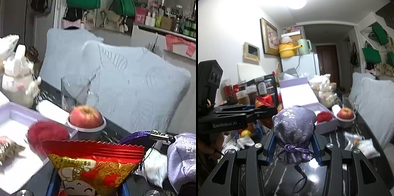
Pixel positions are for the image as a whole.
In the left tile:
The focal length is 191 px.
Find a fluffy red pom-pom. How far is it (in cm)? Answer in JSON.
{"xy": [48, 134], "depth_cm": 38.7}
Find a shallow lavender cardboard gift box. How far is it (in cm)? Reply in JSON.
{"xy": [16, 175], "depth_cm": 35.4}
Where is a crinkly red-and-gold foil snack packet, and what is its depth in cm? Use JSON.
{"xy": [95, 175], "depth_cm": 8.8}
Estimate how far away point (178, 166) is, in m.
0.11
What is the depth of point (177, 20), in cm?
153.5
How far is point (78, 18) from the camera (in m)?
2.04
